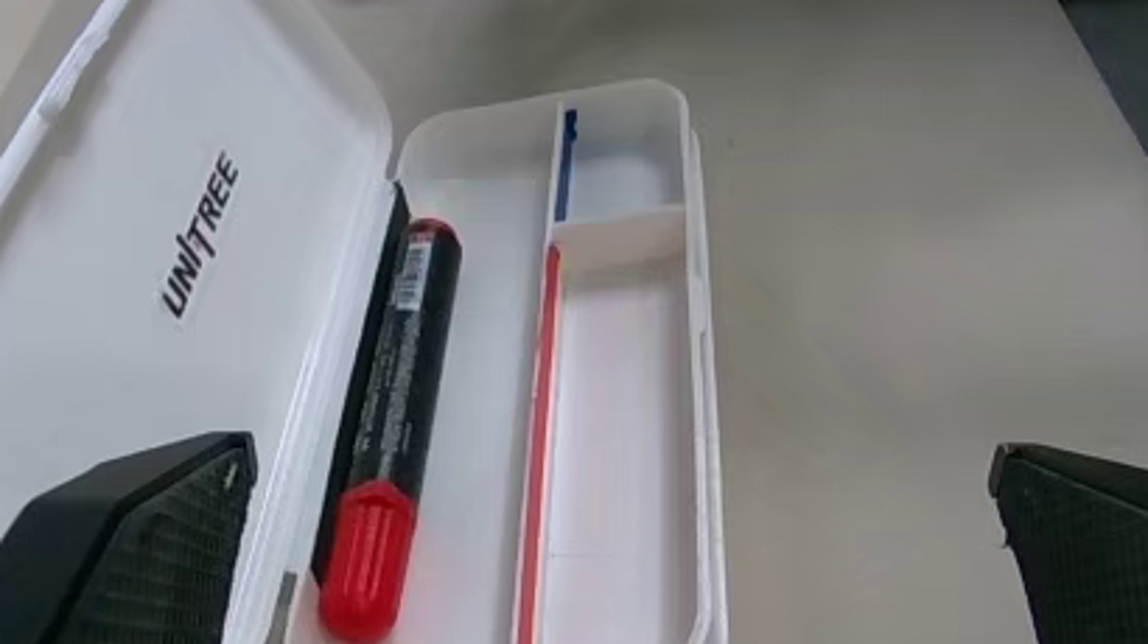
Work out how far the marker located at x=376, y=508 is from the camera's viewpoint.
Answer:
23.3 cm.
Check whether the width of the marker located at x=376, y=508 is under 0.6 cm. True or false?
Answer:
False.
